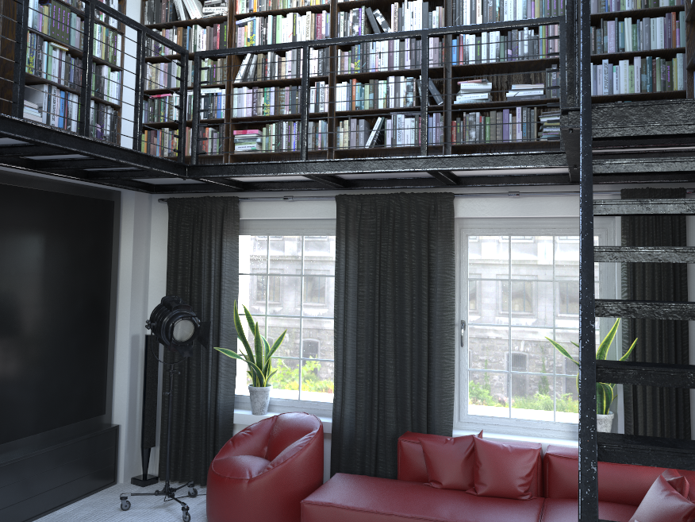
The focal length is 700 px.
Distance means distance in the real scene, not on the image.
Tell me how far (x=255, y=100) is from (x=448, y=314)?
7.45 ft

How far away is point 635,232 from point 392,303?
5.88 ft

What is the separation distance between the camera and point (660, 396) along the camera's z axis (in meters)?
4.78

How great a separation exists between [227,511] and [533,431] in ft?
7.37

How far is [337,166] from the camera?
4652mm

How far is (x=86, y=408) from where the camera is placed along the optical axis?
18.5 feet

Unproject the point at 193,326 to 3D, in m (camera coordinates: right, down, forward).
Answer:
(-1.14, 0.48, 5.23)

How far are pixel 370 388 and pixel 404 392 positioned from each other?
0.90 feet

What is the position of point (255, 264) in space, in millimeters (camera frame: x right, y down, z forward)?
(-791, 32, 6018)

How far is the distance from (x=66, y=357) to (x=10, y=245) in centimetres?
103

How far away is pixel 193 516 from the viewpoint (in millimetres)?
5182

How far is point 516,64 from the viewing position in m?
4.98

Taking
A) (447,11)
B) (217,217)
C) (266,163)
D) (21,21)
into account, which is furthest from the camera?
(217,217)

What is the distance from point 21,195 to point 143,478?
2521 mm

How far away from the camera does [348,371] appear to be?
545cm

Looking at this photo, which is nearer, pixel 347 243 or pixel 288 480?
pixel 288 480

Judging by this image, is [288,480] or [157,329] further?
[157,329]

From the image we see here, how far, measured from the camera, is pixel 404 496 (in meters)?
4.55

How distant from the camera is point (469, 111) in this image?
5.24 metres

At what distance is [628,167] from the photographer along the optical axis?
2.70 m

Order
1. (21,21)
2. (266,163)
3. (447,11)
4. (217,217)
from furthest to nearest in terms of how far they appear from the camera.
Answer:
(217,217) → (447,11) → (266,163) → (21,21)

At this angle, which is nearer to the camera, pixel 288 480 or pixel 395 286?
pixel 288 480

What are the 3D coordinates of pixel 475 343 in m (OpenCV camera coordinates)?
(0.97, 0.62, 5.40)
